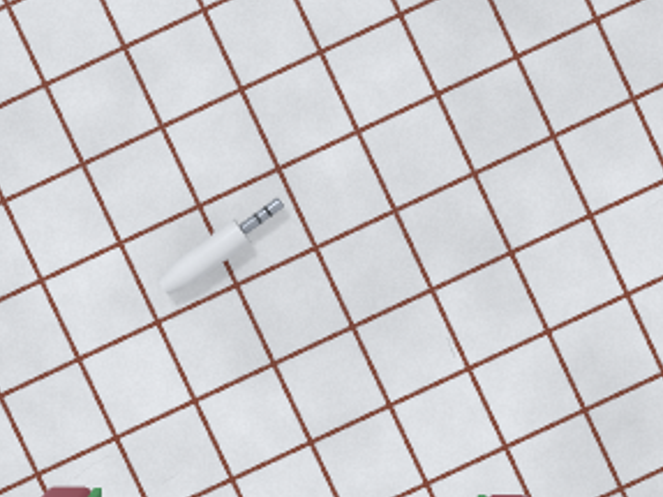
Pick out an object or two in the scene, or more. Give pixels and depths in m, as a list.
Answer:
- plug [213,250]: 0.370 m

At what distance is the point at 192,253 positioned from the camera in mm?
371

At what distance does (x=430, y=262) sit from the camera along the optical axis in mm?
381

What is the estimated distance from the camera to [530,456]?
1.273 feet

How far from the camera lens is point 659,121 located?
381 mm

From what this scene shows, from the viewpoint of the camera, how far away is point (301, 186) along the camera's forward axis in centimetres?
37.8
